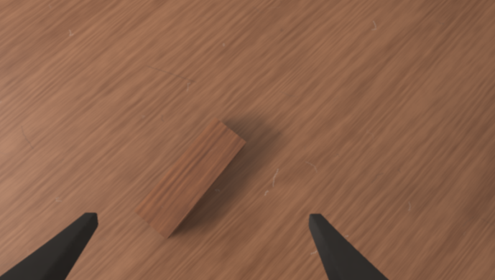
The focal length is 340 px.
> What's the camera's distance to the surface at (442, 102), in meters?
0.252
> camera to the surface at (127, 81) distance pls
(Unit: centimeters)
23.2
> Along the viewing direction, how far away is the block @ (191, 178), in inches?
8.2
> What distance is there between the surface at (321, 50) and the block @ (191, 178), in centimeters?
13.4
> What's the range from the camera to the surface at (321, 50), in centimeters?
25.1
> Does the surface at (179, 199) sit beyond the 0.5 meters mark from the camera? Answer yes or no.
no
